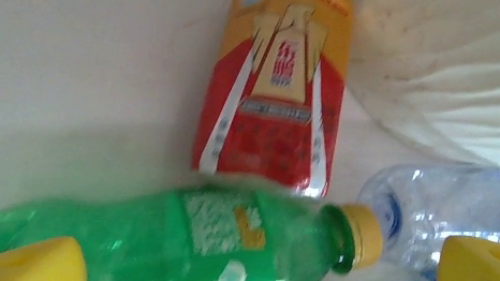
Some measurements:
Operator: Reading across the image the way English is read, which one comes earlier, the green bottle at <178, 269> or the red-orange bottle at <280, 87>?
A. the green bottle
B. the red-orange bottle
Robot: A
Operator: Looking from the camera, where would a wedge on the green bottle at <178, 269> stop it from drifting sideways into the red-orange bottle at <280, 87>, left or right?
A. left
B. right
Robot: B
